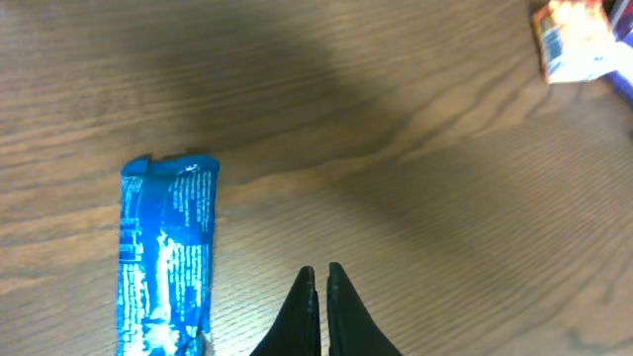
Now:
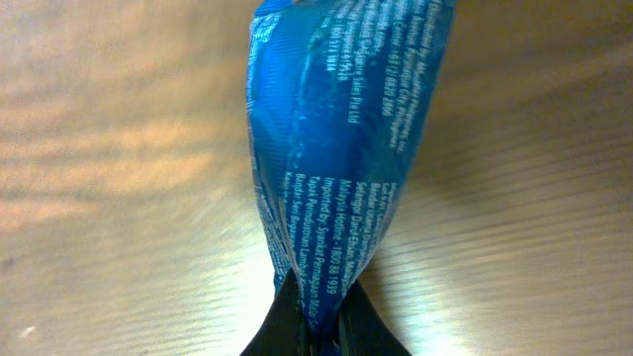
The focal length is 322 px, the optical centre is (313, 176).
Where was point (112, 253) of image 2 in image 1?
[58, 316]
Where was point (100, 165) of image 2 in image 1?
[50, 243]
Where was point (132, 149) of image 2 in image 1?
[82, 227]
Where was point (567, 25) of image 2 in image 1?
[358, 138]
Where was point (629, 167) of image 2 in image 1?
[397, 209]
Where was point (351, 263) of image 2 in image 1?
moved
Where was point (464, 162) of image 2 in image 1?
[318, 214]
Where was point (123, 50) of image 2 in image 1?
[76, 154]
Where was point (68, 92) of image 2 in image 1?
[20, 186]
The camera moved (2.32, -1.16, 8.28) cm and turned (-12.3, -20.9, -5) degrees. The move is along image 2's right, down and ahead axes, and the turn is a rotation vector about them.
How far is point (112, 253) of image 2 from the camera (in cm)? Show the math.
Same point in image 1: (58, 316)
Lens distortion: small
With the camera's turn undone = (58, 316) rotated by (12.3, 20.9, 5) degrees = (214, 210)
Shift in x = 214 - 112 = 102 px
Pixels from centre = 214 - 313 = -99 px
Depth = (focal length * move right - pixels from centre * move ahead) / shift = (322 * 2.32 - (-99) * 8.28) / 102 = (747.04 - (-819.72)) / 102 = 1566.76 / 102 = 15.4 cm
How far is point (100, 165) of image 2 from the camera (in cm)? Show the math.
Same point in image 1: (50, 243)
Lens distortion: small
With the camera's turn undone = (50, 243) rotated by (12.3, 20.9, 5) degrees = (207, 153)
Shift in x = 207 - 100 = 107 px
Pixels from centre = 207 - 313 = -106 px
Depth = (focal length * move right - pixels from centre * move ahead) / shift = (322 * 2.32 - (-106) * 8.28) / 107 = (747.04 - (-877.68)) / 107 = 1624.72 / 107 = 15.2 cm
